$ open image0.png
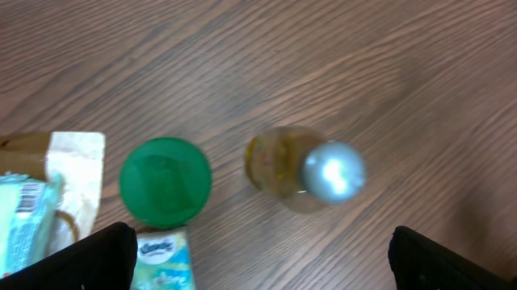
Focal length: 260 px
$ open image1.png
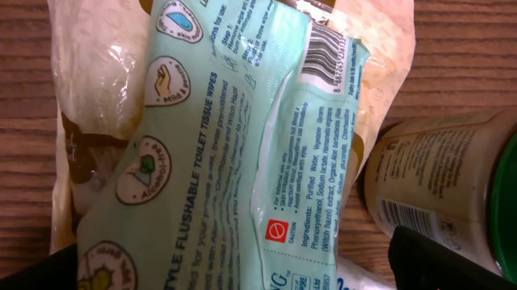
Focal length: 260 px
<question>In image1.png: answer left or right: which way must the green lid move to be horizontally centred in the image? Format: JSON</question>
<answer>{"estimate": "left"}</answer>
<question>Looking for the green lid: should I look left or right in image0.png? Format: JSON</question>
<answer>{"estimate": "left"}</answer>
